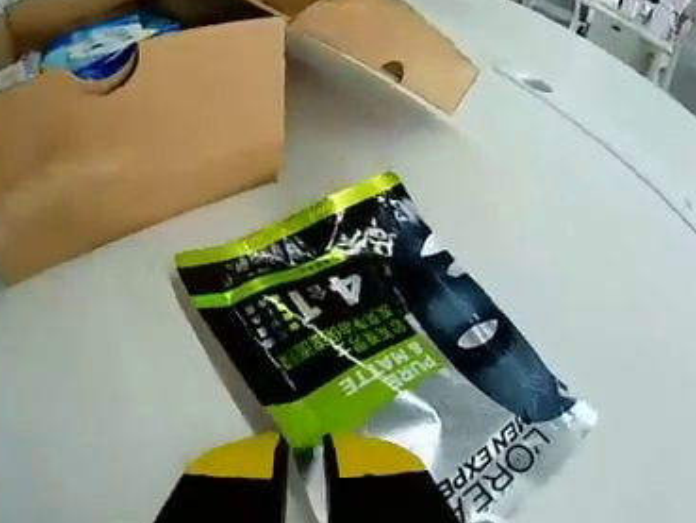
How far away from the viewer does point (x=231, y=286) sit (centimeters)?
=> 16.0 centimeters.
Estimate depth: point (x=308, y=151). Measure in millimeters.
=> 232 millimeters.
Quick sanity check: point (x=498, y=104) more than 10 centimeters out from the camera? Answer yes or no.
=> Yes.
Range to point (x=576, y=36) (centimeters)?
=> 70.7 centimeters.
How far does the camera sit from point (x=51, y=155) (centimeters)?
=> 11.8 centimeters.
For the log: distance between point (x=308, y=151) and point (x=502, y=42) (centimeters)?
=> 43.7 centimeters.
